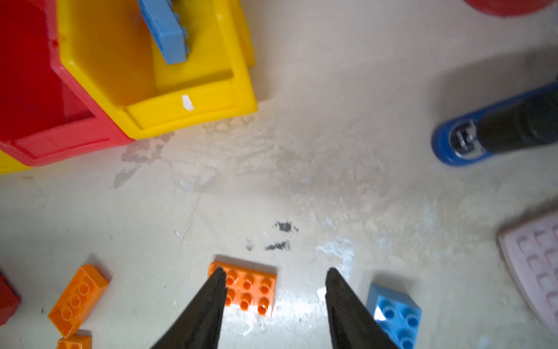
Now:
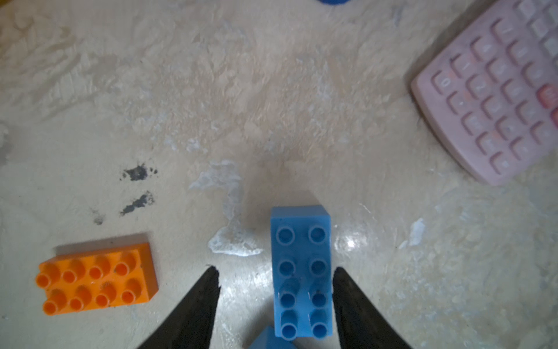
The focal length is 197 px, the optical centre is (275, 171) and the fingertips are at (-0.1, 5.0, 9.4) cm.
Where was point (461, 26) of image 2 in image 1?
[546, 207]
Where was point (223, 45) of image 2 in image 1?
[366, 167]
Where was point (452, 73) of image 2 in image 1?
[535, 242]
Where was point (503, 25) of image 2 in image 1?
out of view
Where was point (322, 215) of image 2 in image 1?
[412, 304]
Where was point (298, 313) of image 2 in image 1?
out of view
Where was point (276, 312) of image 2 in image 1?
out of view
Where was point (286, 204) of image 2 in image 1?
[382, 285]
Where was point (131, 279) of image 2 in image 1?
[264, 297]
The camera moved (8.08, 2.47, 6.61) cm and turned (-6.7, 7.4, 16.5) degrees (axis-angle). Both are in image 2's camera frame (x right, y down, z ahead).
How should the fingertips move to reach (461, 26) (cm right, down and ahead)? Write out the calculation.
Same point in image 1: (546, 207)
Lens distortion: small, but non-square pixels can throw off triangulation
Estimated depth ≈ 10.9 cm
Right of the camera ≈ 10.3 cm
Down from the camera ≈ -7.6 cm
Offset = (right, down, depth) - fingertips = (10.3, -7.6, 10.9) - (-0.1, 5.0, 9.4) = (10.4, -12.6, 1.5) cm
Between the fingers? no
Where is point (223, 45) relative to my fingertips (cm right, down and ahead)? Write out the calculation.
Same point in image 1: (366, 167)
Lens distortion: small
With the camera's turn undone = (366, 167) rotated by (6.7, -7.4, -16.5) degrees = (330, 123)
Parallax in x = 330 - 223 = 107 px
Pixels from centre = 330 - 275 = 55 px
Depth = (focal length × move right - pixels from centre × move ahead) / parallax = (197 × 8.08 - 55 × 6.61) / 107 = (1591.76 - 363.55) / 107 = 1228.21 / 107 = 11.5 cm
Right of the camera ≈ -3.1 cm
Down from the camera ≈ -6.9 cm
Offset = (right, down, depth) - fingertips = (-3.1, -6.9, 11.5) - (-0.1, 5.0, 9.4) = (-3.0, -11.9, 2.1) cm
Between the fingers? no
